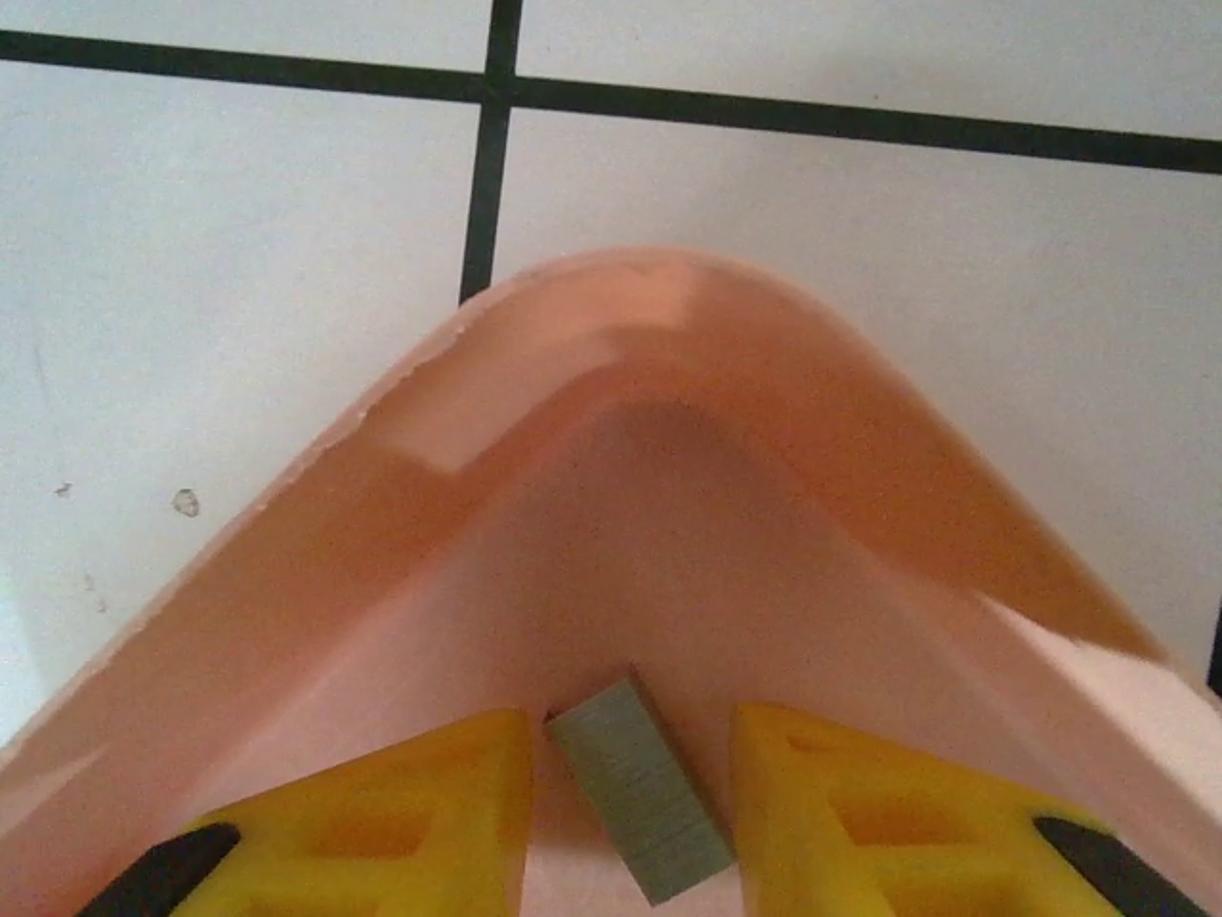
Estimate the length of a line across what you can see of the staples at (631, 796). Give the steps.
Real span: about 1.3 cm
Endpoints: (598, 815), (683, 767)
Span in pixels = sqrt((683 - 598)^2 + (815 - 767)^2) = 98 px
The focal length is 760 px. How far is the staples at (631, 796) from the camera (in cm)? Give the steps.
Depth = focal length * real span / span in pixels = 760 * 1.3 / 98 = 10.1 cm
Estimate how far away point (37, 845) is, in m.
0.10
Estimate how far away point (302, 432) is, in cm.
10.1
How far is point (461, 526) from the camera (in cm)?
10.0
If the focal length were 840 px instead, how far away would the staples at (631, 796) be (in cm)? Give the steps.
Depth = focal length * real span / span in pixels = 840 * 1.3 / 98 = 11.1 cm
